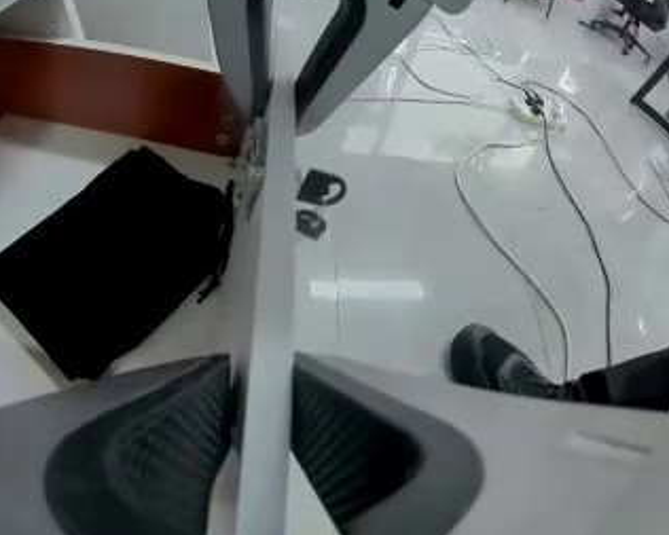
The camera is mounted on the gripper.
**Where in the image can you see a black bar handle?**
This photo doesn't show any black bar handle.

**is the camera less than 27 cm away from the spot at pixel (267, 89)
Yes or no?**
yes

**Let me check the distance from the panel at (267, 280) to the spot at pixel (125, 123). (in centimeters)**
24.1 cm

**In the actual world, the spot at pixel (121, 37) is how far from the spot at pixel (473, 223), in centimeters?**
91.1 cm

